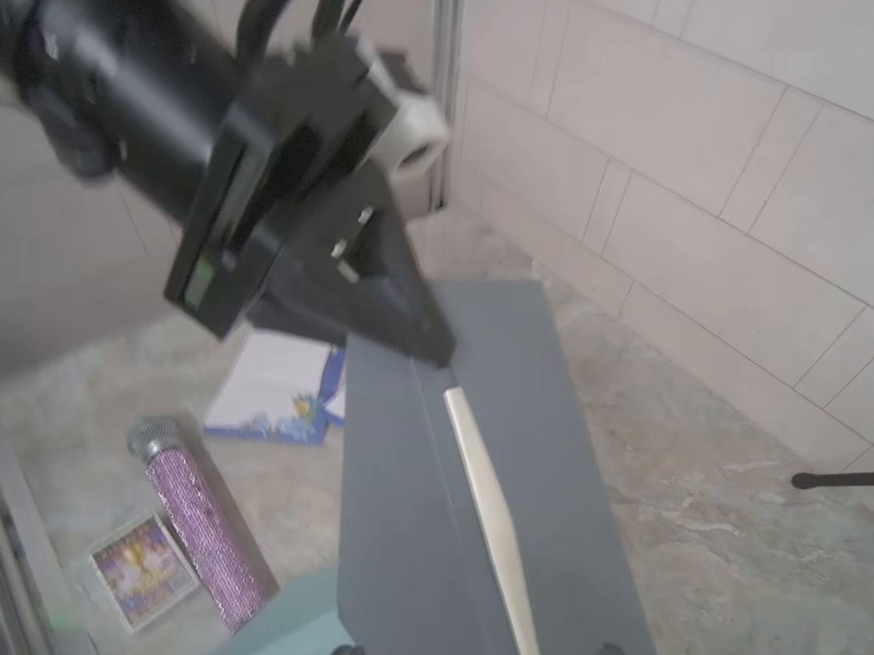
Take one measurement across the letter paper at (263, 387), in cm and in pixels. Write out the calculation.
True size ≈ 12.2 cm
Endpoints: (226, 377), (326, 404)
Apparent size = √((326 - 226)² + (404 - 377)²) = 104 px
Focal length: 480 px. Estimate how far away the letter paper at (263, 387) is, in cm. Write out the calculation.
Depth = focal length × true size / apparent size = 480 × 12.2 / 104 = 56.3 cm
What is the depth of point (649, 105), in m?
0.564
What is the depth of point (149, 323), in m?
0.603
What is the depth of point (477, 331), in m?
0.228
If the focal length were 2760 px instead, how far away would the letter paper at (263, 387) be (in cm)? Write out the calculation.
Depth = focal length × true size / apparent size = 2760 × 12.2 / 104 = 323.8 cm
